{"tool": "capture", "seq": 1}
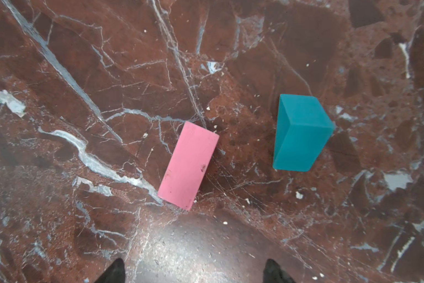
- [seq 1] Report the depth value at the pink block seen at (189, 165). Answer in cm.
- 14.7 cm
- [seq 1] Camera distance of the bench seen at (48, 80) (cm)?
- 16.7 cm
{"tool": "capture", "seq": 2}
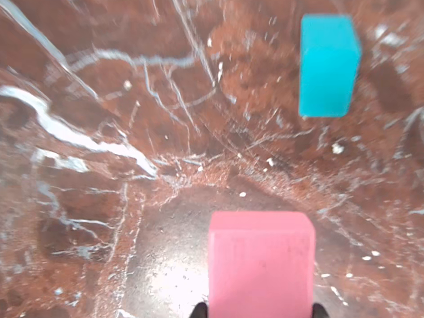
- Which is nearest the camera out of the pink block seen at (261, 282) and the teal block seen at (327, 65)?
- the pink block
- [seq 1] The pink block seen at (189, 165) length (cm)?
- 6.0 cm
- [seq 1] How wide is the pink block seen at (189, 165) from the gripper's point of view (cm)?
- 2.9 cm
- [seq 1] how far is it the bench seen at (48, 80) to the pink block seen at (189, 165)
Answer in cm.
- 14.7 cm
